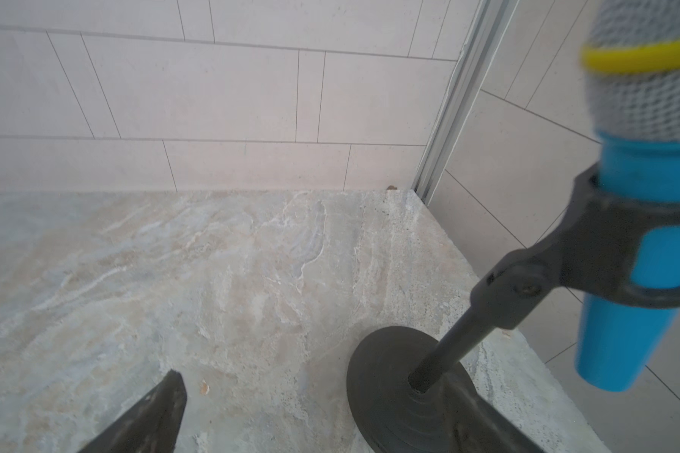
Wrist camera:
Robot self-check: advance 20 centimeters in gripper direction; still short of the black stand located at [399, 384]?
no

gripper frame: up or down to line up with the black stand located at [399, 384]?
down

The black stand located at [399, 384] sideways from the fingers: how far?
right: 7.8 centimeters

